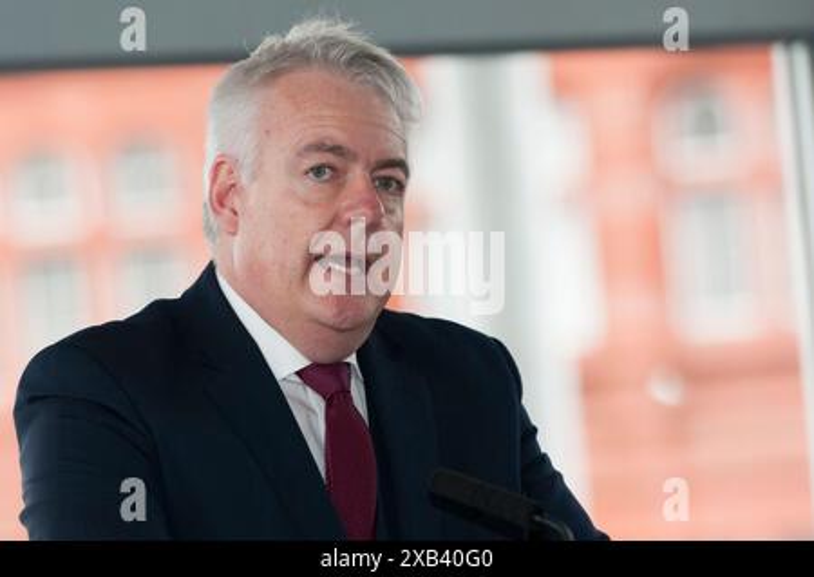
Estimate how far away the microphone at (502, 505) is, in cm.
416.4
